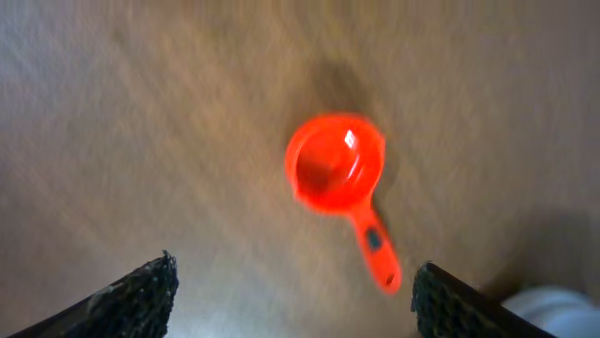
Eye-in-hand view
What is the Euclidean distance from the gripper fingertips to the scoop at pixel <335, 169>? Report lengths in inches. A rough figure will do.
5 inches

